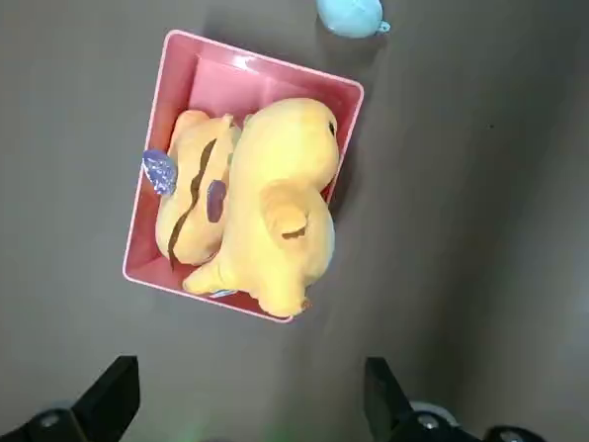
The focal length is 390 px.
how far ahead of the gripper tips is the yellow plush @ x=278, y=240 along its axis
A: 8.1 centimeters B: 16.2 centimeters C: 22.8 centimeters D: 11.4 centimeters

C

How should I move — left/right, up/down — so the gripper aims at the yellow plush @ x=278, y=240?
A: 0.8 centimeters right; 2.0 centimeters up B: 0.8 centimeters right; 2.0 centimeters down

A

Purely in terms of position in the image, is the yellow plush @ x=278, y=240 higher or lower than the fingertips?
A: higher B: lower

A

